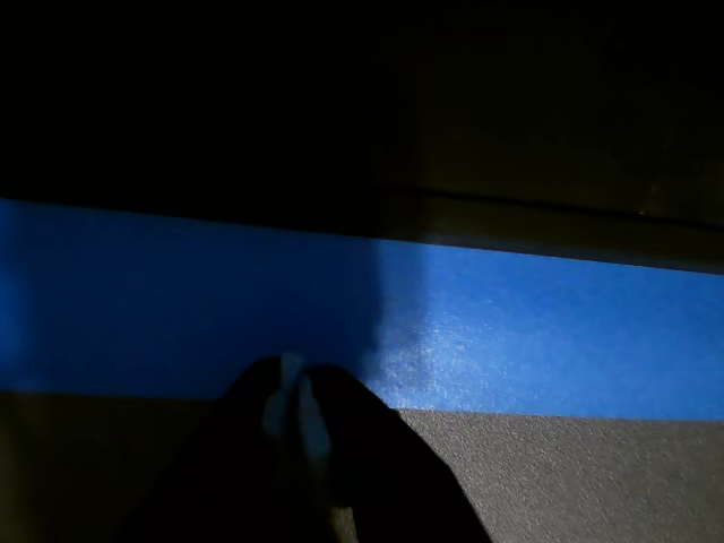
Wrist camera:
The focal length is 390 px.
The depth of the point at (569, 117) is 11.0 cm.
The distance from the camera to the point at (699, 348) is 12.4 cm.
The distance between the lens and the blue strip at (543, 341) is 12.0 cm.
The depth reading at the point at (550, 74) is 10.8 cm.
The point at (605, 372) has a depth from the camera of 12.3 cm.
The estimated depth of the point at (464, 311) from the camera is 11.7 cm.
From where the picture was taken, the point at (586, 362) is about 12.2 cm away.
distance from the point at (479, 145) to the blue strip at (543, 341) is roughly 6.1 cm
